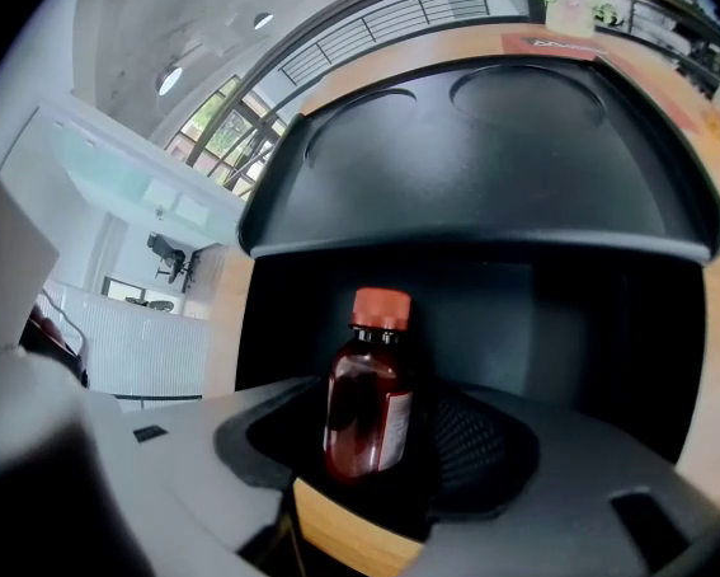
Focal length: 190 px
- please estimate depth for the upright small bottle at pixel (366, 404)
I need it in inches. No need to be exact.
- The depth is 3 inches.
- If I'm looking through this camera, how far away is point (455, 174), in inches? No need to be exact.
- Close to 3 inches.
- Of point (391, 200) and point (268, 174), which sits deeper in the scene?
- Probably point (268, 174).
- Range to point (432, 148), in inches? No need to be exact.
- Approximately 3 inches.
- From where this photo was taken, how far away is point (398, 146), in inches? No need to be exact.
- 3 inches, roughly.
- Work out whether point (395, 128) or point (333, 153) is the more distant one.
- Point (333, 153), by depth.
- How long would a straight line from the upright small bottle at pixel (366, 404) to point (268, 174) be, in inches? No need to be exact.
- My estimate is 6 inches.
